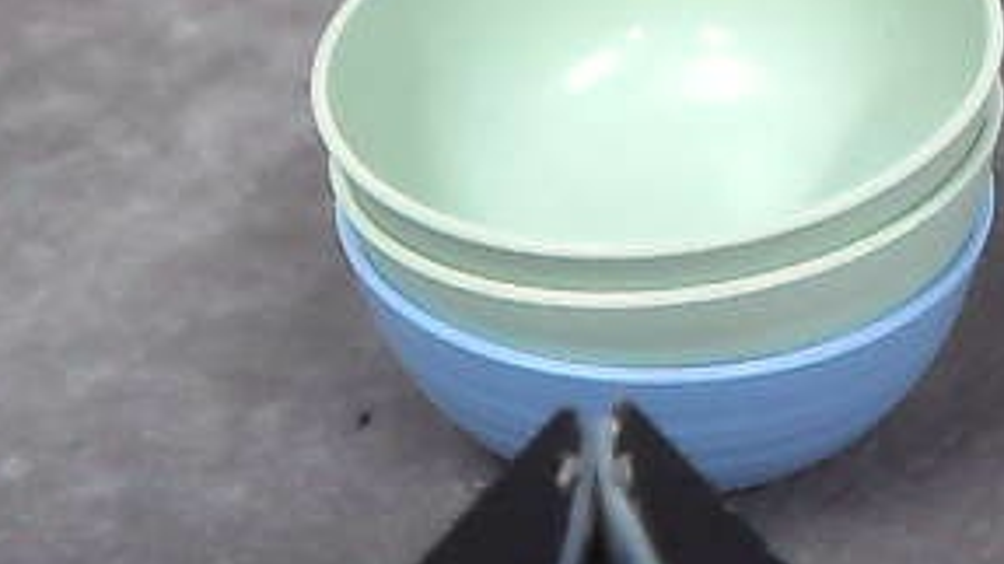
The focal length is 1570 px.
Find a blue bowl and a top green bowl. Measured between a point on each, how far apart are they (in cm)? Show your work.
Blue bowl: pixel (753, 422), depth ≈ 28.4 cm
Top green bowl: pixel (645, 78), depth ≈ 38.3 cm
Gap across the image ≈ 6.8 cm
Depth gap = 38.3 − 28.4 = 9.9 cm
Straight-line distance = √(gap across the image² + depth gap²) = √(6.8² + 9.9²) = 12.0 cm
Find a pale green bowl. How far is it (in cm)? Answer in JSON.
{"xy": [799, 306], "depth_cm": 27.2}
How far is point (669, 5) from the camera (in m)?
0.380
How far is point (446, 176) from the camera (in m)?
0.356
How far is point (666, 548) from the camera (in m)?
0.103
